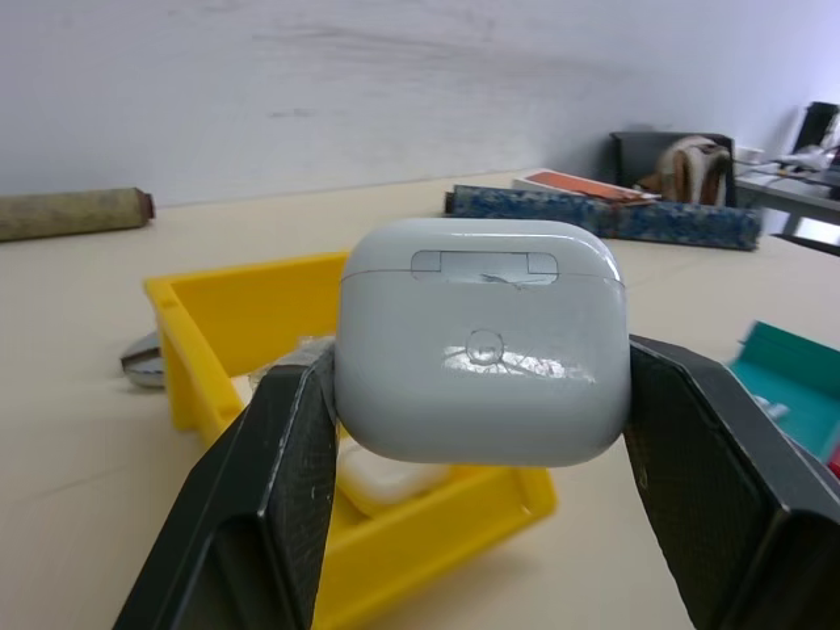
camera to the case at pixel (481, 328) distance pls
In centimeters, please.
9.1
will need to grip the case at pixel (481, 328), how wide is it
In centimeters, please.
5.2
